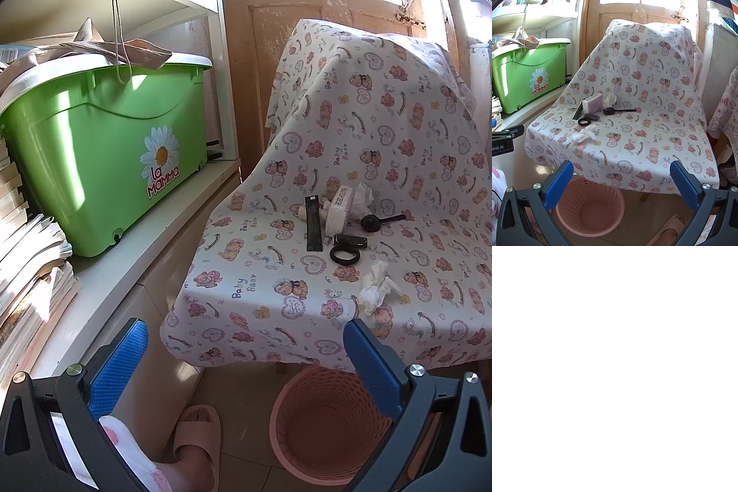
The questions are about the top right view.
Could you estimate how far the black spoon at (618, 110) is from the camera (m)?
0.393 m or so.
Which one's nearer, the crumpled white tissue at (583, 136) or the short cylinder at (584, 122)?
The crumpled white tissue is closer.
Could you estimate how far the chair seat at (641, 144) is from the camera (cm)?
Roughly 26.9 cm from the viewpoint.
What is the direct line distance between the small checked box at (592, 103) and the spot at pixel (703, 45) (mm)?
I'd say 622 mm.
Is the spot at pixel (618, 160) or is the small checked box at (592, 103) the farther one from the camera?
Looks like the small checked box at (592, 103).
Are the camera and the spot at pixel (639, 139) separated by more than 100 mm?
yes
